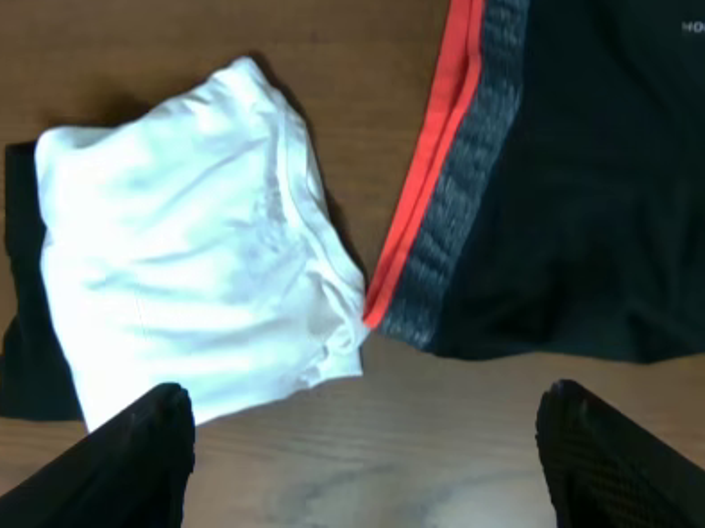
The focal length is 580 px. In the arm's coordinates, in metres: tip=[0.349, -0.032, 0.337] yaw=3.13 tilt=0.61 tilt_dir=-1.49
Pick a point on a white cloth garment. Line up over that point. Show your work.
White cloth garment: at (203, 276)
Spot straight below the gripper: (393, 321)
Error right in the picture ≈ -0.124 m
Error up in the picture ≈ 0.030 m
Picture right, in the arm's axes = (cos(yaw), sin(yaw)) = (cos(3.13), sin(3.13)) = (-1.000, 0.012)
Picture up, in the arm's axes = (-sin(yaw), cos(yaw)) = (-0.012, -1.000)
Move = error right · picture right + error up · picture up = -0.124 · (-1.000, 0.012) + 0.030 · (-0.012, -1.000) = (0.124, -0.031) m
Target = tip + move = (0.349, -0.032) + (0.124, -0.031) = (0.473, -0.063) m
Length of the move = √(0.124² + (-0.031)²) = 0.128 m
Lined up to begin with (within 0.02 m)? 0.128 ≥ 0.02, so no
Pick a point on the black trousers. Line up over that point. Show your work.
Black trousers: at (682, 92)
Spot straight below the gripper: (393, 321)
Error right in the picture ≈ 0.219 m
Error up in the picture ≈ 0.173 m
Picture right, in the arm's axes = (cos(yaw), sin(yaw)) = (cos(3.13), sin(3.13)) = (-1.000, 0.012)
Picture up, in the arm's axes = (-sin(yaw), cos(yaw)) = (-0.012, -1.000)
Move = error right · picture right + error up · picture up = 0.219 · (-1.000, 0.012) + 0.173 · (-0.012, -1.000) = (-0.221, -0.170) m
Target = tip + move = (0.349, -0.032) + (-0.221, -0.170) = (0.128, -0.202) m
Length of the move = √((-0.221)² + (-0.170)²) = 0.279 m
Lined up to begin with (within 0.02 m)? 0.279 ≥ 0.02, so no
